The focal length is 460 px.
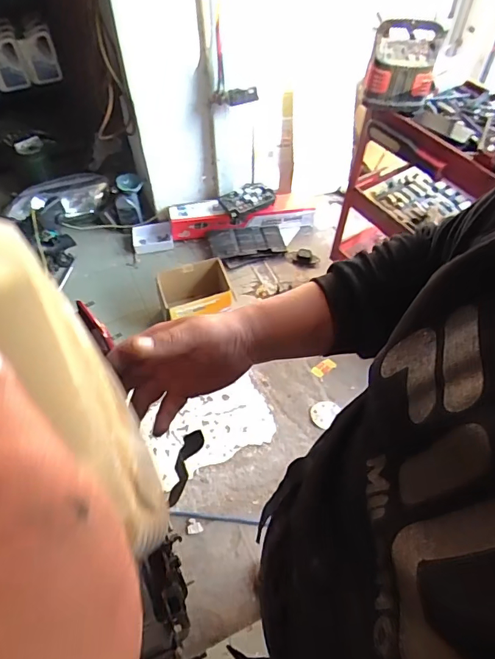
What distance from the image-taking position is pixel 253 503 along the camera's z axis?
1517mm

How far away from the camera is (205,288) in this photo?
1980mm

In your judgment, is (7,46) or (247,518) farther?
(7,46)

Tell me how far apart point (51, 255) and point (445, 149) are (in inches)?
64.41

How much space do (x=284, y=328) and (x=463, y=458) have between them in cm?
27.4

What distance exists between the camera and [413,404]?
0.923ft

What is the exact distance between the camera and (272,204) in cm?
219.9

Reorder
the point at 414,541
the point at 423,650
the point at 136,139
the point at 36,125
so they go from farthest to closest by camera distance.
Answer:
the point at 36,125
the point at 136,139
the point at 414,541
the point at 423,650

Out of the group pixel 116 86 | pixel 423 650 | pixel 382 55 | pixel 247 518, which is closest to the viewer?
pixel 423 650

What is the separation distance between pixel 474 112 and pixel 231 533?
1525 mm

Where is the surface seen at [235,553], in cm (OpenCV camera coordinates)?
(-3.6, 68.4, 141.1)

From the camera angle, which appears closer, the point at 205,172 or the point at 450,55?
the point at 205,172

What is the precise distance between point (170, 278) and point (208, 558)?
1035 millimetres

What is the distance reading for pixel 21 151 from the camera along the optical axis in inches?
84.13

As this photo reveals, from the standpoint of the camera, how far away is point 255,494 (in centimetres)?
153.3

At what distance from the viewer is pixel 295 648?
32.3cm

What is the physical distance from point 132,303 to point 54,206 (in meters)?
0.54

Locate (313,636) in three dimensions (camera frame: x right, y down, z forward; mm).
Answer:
(45, 211, 318)

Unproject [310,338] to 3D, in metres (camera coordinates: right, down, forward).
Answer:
(0.068, 0.010, 0.501)

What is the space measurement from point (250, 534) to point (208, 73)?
169.7cm

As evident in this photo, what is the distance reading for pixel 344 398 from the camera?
1.71 meters

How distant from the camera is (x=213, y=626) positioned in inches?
50.62

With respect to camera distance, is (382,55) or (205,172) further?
(205,172)
